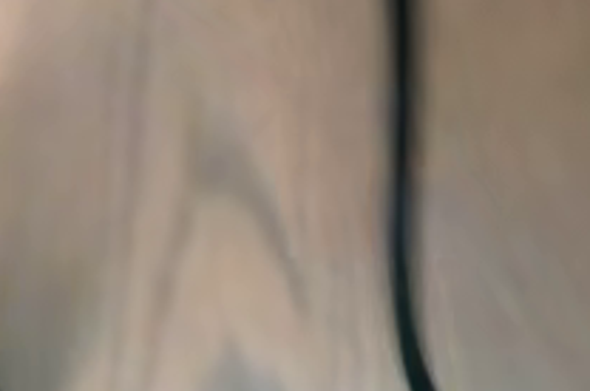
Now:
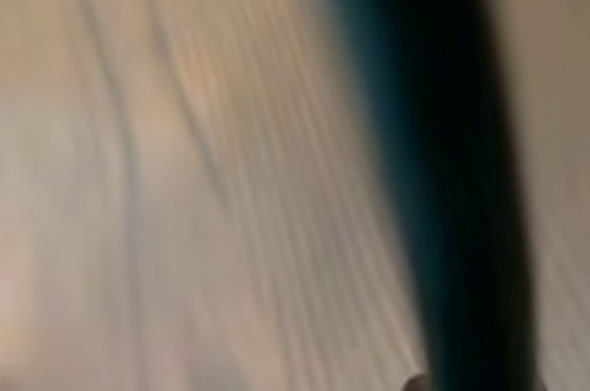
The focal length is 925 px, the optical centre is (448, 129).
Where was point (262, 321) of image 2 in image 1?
[278, 110]
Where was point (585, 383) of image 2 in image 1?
[580, 228]
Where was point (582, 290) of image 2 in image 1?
out of view
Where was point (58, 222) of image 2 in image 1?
out of view
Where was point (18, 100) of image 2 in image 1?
out of view
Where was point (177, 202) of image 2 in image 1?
out of view
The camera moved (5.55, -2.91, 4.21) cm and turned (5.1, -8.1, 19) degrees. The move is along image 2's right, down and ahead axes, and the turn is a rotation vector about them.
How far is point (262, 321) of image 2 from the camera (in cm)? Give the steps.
Match in image 1: (278, 110)
Lens distortion: small
Without the rotation = (278, 110) rotated by (-5.1, 8.1, -19) degrees = (424, 225)
Parallax in x = 424 − 262 = 162 px
Pixels from centre = 424 − 448 = -24 px
Depth = (focal length × move right − pixels from centre × move ahead) ÷ parallax = (925 × 5.55 − (-24) × 4.21) ÷ 162 = (5133.75 − (-101.04)) ÷ 162 = 5234.79 ÷ 162 = 32.3 cm
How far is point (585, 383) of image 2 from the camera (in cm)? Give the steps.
Match in image 1: (580, 228)
Lens distortion: small
Without the rotation = (580, 228) rotated by (-5.1, 8.1, -19) degrees = (758, 243)
Parallax in x = 758 − 585 = 173 px
Pixels from centre = 758 − 448 = 310 px
Depth = (focal length × move right − pixels from centre × move ahead) ÷ parallax = (925 × 5.55 − 310 × 4.21) ÷ 173 = (5133.75 − 1305.1) ÷ 173 = 3828.65 ÷ 173 = 22.1 cm
